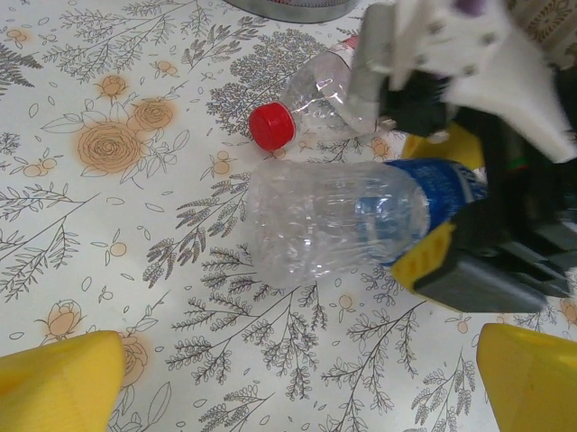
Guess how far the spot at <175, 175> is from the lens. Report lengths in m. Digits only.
0.246
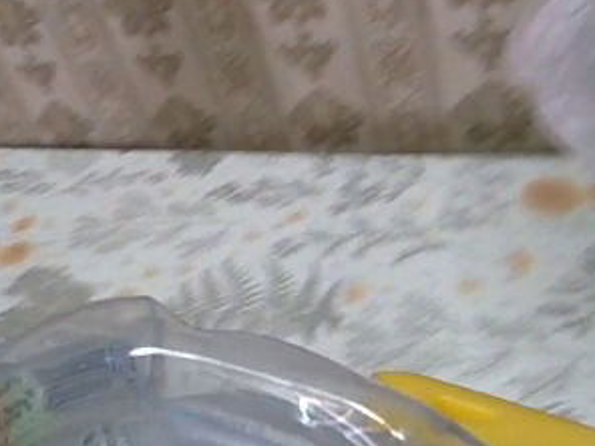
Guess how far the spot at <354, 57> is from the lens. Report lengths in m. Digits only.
0.653
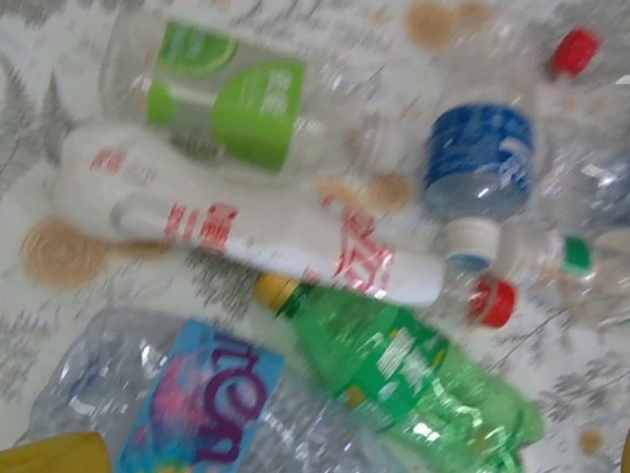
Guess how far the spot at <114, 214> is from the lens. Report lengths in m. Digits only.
0.229
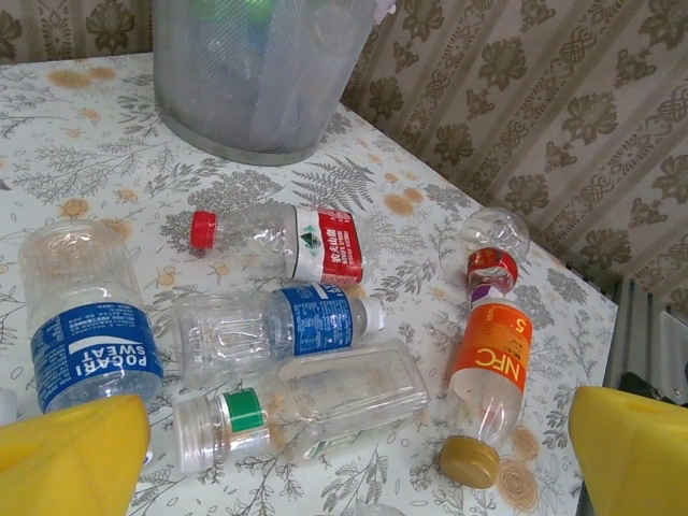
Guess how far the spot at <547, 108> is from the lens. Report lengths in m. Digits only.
0.583
